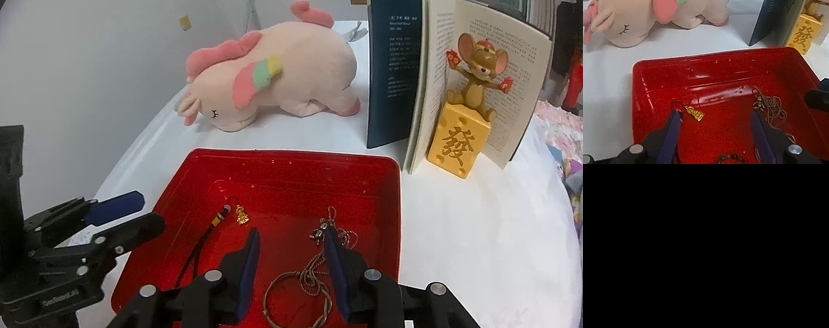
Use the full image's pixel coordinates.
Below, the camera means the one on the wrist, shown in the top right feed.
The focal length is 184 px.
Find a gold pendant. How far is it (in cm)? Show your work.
Location: (695, 113)
Endpoints: (686, 106), (702, 118)
Size in pixels = √((702 − 686)² + (118 − 106)²) = 20 px
Actual size ≈ 2.8 cm
Depth = focal length × actual size ÷ size in pixels = 184 × 2.8 ÷ 20 = 25.8 cm
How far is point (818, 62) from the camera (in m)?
0.38
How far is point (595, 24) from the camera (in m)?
0.22
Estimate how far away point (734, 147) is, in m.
0.23
